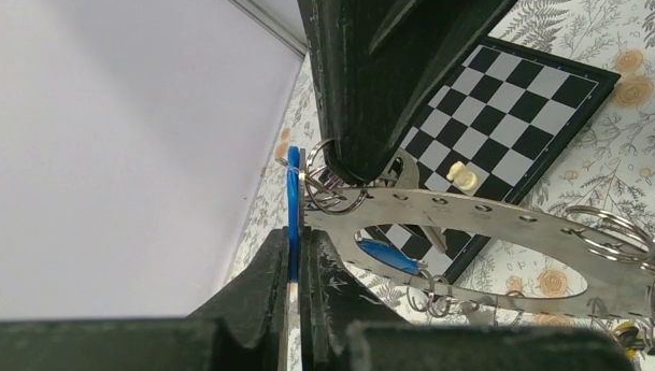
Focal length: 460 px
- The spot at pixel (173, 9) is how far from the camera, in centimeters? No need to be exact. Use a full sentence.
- From the lens, the spot at pixel (173, 9) is about 85 centimeters away.
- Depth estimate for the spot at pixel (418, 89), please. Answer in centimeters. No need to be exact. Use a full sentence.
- The spot at pixel (418, 89) is at a depth of 14 centimeters.
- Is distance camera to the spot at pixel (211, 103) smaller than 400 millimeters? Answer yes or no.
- No.
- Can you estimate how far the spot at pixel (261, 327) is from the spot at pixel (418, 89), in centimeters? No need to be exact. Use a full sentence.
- The spot at pixel (261, 327) lies at a distance from the spot at pixel (418, 89) of about 9 centimeters.
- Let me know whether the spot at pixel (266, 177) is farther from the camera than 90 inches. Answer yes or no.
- No.
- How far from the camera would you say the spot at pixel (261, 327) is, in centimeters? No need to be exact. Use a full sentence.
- The z-distance from the camera to the spot at pixel (261, 327) is 7 centimeters.
